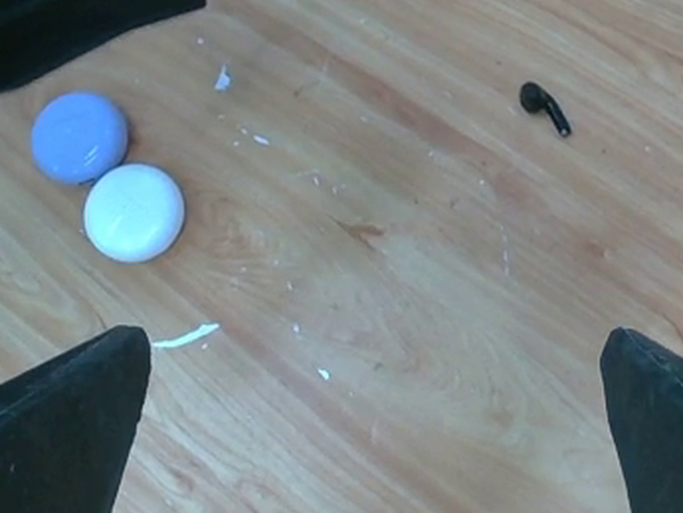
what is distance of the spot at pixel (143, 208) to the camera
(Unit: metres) I'd estimate 0.385 m.
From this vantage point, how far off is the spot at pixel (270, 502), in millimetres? It's about 357 mm away.
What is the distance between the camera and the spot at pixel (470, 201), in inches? Roughly 14.7 in.
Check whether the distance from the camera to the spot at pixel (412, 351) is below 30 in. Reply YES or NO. YES.
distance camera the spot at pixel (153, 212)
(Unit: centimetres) Roughly 38.4 cm.
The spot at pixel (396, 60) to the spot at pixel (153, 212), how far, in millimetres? Somewhere around 146 mm.
